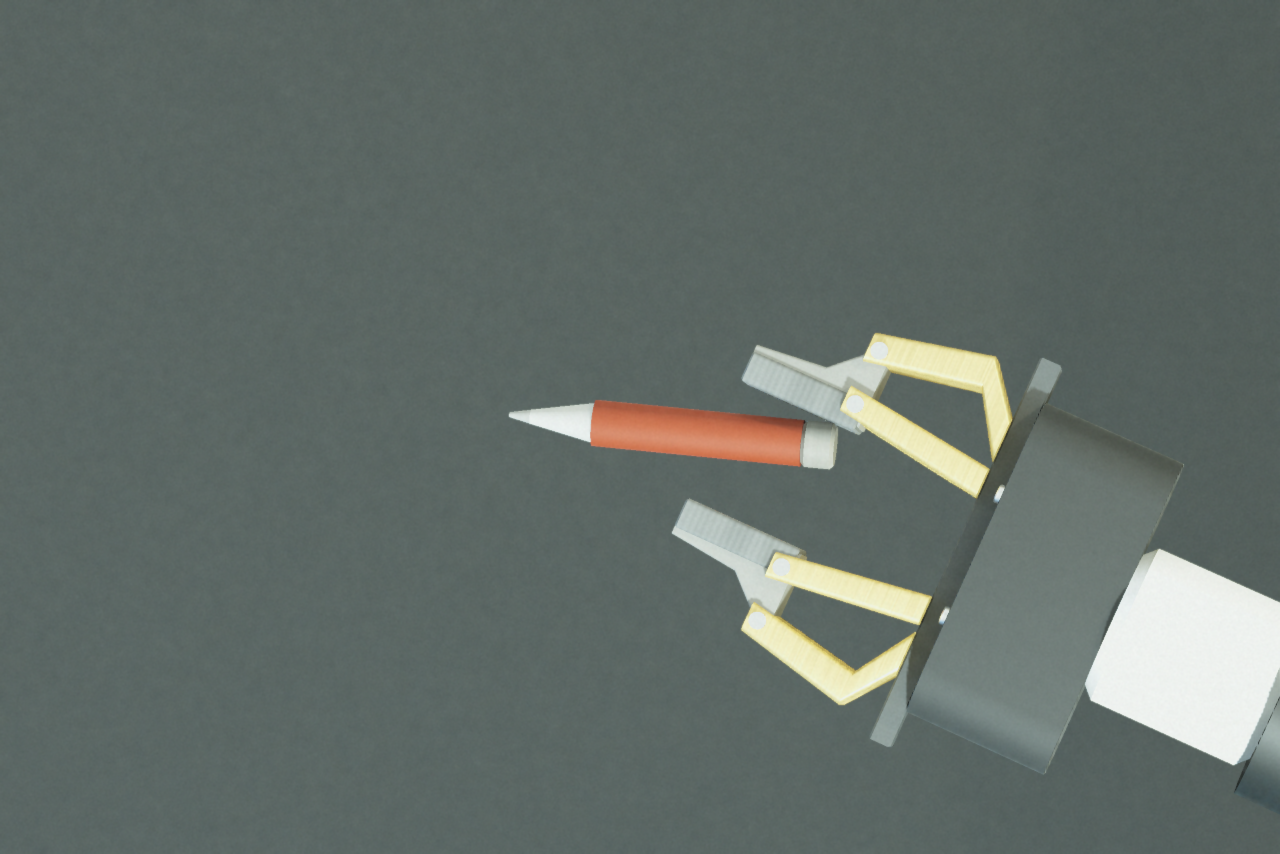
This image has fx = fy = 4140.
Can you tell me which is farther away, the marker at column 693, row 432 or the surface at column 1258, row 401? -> The surface at column 1258, row 401.
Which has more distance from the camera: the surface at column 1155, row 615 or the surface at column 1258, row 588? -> The surface at column 1258, row 588 is farther.
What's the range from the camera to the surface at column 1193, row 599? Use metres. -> Roughly 1.04 m.
